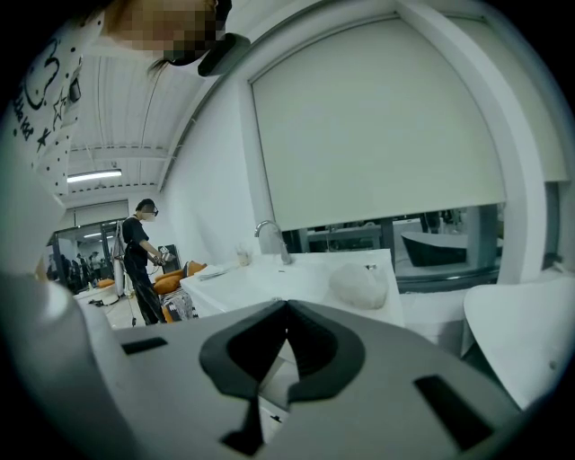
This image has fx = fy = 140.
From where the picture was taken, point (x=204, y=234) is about 1.42 m away.
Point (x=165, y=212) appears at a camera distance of 2.72 m.
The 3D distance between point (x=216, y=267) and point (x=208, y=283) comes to 0.13 m.
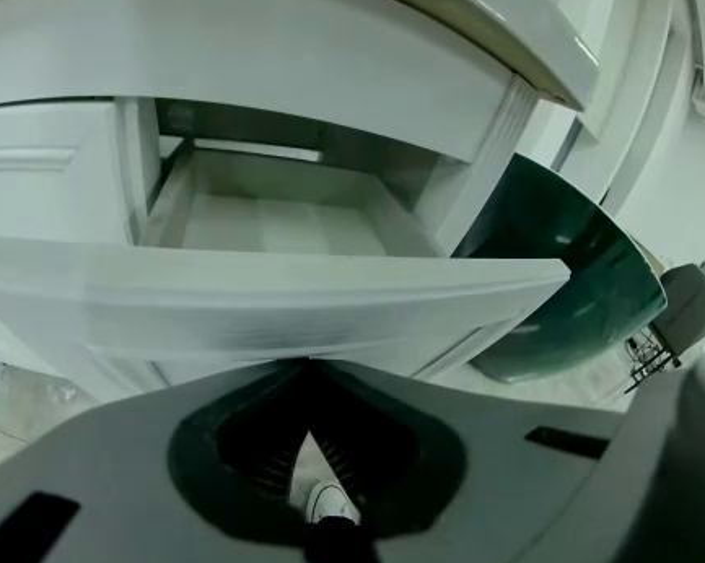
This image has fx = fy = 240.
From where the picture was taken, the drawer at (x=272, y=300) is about 0.08 m away.
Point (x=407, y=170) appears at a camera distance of 0.28 m.
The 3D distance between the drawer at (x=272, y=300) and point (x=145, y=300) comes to 0.04 m.
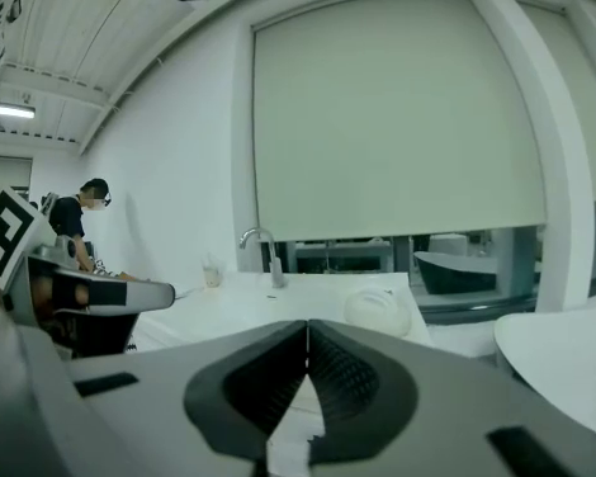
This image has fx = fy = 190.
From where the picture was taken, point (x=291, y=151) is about 0.96 m away.
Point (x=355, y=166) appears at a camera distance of 0.84 m.
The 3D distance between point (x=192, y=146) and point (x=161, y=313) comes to 0.92 m.
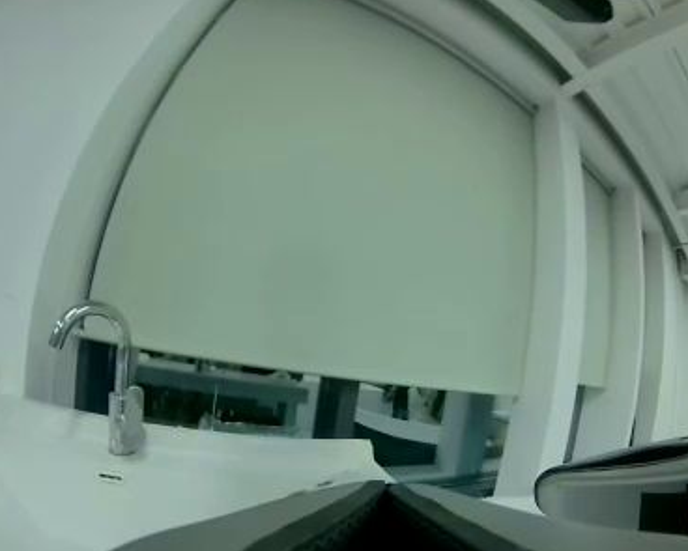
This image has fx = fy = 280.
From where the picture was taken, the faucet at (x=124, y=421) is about 0.36 m away.
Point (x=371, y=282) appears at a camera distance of 0.86 m.
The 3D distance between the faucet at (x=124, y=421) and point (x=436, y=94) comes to 1.46 m.
